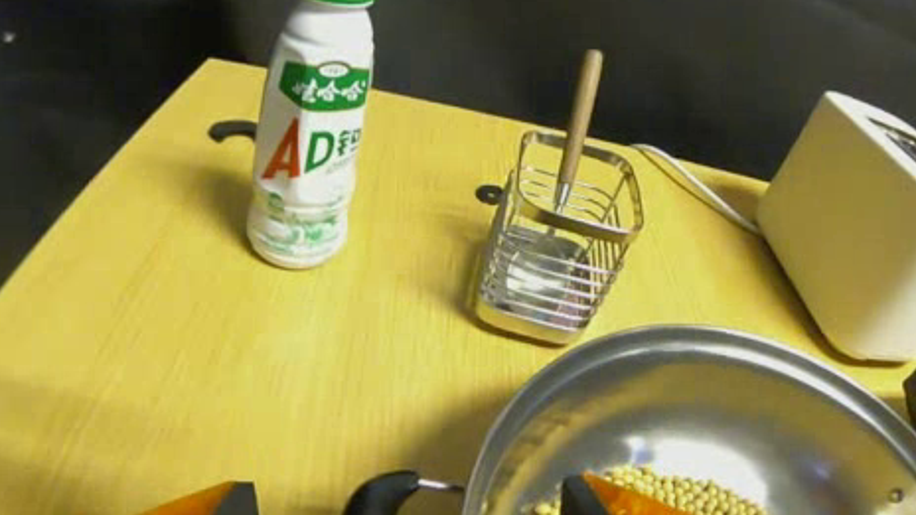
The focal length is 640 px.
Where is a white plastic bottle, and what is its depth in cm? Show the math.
Pixel: (312, 123)
Opposite edges: (261, 105), (365, 122)
Span in pixels = √((365 − 261)² + (122 − 105)²) = 105 px
Physical span ≈ 5.5 cm
Distance from the camera = focal length × physical span ÷ span in pixels = 640 × 5.5 ÷ 105 = 33.5 cm
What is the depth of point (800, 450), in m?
0.284
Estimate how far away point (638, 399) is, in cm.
28.6
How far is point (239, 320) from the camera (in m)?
0.328
